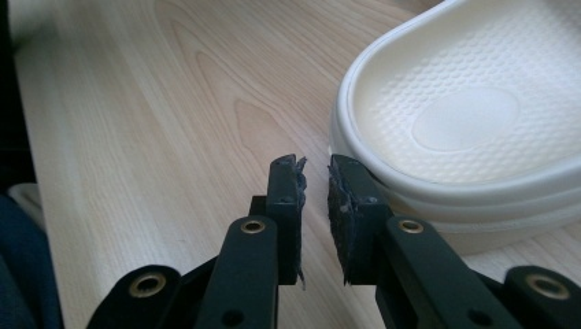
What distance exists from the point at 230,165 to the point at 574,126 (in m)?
0.148

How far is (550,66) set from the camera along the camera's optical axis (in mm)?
136

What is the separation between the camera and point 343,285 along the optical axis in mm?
122

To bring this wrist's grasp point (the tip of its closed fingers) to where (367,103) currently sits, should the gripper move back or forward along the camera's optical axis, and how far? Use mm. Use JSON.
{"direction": "forward", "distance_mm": 26}

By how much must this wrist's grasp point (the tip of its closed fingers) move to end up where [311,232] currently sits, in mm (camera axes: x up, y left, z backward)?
(-22, -1, -22)

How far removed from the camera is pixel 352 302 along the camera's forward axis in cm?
11.9

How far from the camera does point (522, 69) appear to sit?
13.7cm

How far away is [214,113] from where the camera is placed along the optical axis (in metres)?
0.179

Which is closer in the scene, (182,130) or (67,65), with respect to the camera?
(182,130)

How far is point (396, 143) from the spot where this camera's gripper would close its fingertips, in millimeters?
50

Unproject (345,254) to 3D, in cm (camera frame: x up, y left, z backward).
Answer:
(-2.5, -1.6, -8.2)

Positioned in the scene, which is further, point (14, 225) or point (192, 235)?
point (14, 225)

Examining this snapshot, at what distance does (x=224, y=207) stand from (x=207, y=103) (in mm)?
72

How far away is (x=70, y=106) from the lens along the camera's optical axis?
20.8cm

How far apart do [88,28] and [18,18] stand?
0.305 feet

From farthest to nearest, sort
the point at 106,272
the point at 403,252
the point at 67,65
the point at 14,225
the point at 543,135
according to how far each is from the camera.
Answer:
the point at 67,65 → the point at 14,225 → the point at 106,272 → the point at 543,135 → the point at 403,252

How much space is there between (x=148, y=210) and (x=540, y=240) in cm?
17.0

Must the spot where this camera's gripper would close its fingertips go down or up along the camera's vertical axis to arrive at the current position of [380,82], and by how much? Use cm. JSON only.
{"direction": "up", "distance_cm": 4.7}

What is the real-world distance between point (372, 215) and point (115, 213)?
0.142 meters

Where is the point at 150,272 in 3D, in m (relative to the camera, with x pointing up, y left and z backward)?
(-0.022, 0.029, -0.061)

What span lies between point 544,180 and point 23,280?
22.5cm

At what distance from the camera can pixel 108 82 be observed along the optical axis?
8.34 inches

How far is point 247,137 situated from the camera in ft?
0.545

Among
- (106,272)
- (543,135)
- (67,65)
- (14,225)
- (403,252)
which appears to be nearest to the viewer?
(403,252)

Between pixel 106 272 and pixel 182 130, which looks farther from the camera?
pixel 182 130

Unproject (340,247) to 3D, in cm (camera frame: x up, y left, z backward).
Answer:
(-2.4, -1.5, -8.8)

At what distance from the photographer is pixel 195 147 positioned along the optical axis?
0.170 metres
